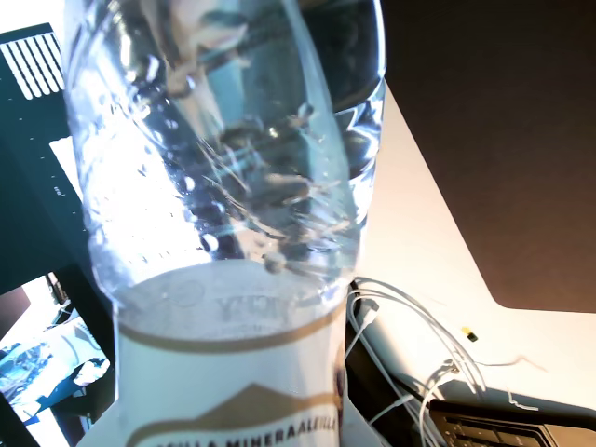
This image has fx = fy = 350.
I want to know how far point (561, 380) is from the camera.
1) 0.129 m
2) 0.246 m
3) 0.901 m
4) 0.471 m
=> 2
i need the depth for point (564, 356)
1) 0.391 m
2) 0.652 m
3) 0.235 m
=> 3
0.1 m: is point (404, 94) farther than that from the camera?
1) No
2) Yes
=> 2
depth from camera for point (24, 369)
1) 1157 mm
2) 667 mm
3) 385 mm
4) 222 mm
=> 4
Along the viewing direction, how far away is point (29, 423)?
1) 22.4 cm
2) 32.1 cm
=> 1
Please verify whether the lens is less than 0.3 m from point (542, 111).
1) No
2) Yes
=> 2
